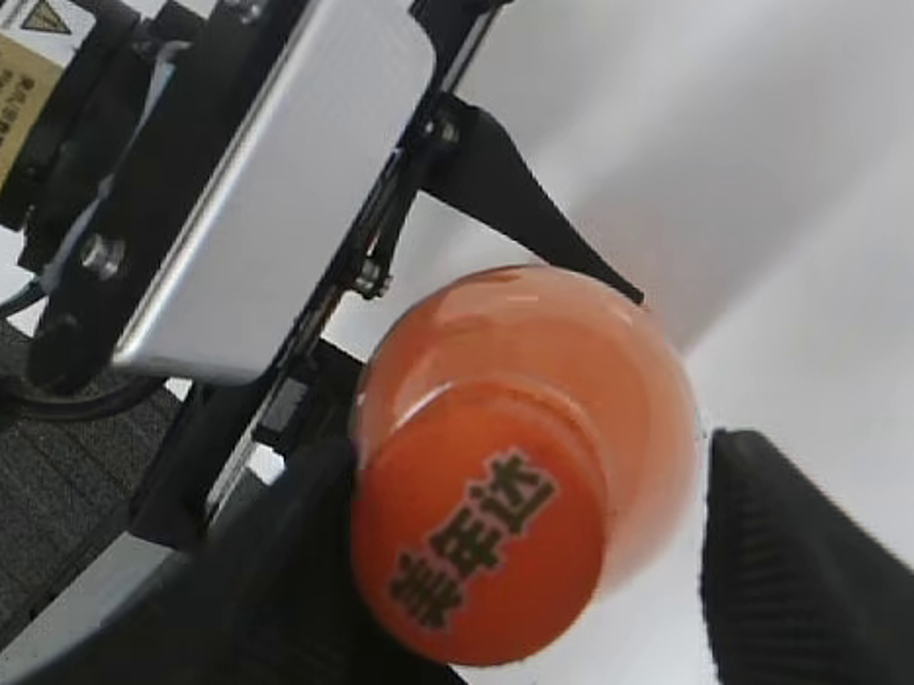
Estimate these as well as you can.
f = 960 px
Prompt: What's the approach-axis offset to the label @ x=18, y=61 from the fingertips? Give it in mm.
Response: About 95 millimeters.

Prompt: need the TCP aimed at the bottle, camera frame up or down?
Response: Up.

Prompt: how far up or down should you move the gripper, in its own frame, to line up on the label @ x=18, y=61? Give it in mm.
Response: 39 millimeters up.

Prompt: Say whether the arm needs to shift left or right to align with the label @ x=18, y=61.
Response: Left.

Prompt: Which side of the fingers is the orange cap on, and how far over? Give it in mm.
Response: 6 millimeters to the left.

